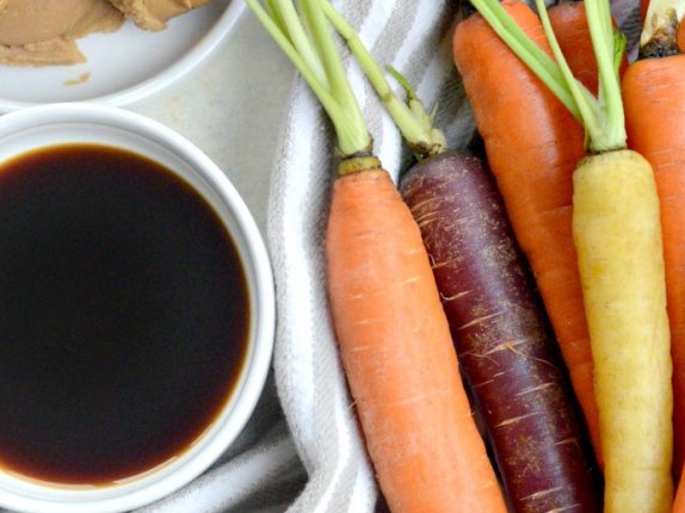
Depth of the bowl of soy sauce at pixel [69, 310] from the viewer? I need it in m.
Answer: around 0.420 metres
